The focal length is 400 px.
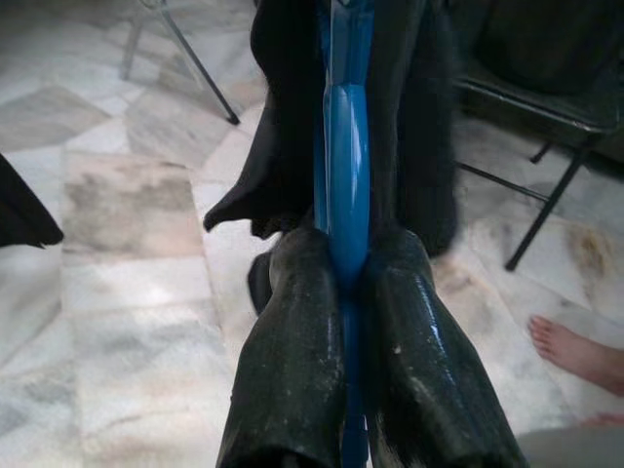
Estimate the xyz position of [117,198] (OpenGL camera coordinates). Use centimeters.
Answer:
(-47.2, 8.1, -94.3)

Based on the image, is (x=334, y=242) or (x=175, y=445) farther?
(x=175, y=445)

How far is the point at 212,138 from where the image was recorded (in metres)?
1.072

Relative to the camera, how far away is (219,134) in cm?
108.4

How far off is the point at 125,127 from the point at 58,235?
38.1cm

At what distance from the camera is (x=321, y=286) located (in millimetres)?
70

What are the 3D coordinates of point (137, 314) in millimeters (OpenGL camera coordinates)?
(-356, -166, -793)

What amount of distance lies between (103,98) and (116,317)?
0.686 metres

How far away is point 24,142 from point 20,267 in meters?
0.381

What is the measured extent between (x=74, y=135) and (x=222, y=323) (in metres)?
0.679

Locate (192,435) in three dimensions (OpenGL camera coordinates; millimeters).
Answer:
(-212, -355, -684)

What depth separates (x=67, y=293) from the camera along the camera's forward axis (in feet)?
2.644

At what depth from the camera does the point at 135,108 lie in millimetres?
1116

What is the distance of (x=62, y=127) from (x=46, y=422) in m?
0.754

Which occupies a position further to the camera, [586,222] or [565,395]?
[586,222]

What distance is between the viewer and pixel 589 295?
91.5 cm

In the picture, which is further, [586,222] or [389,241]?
[586,222]

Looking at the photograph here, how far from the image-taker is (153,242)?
88.7 centimetres

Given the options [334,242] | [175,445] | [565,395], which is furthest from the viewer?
[565,395]

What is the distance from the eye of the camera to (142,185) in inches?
38.09

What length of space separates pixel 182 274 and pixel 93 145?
468mm

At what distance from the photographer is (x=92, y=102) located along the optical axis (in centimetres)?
111.9

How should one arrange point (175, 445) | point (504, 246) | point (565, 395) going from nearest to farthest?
1. point (175, 445)
2. point (565, 395)
3. point (504, 246)
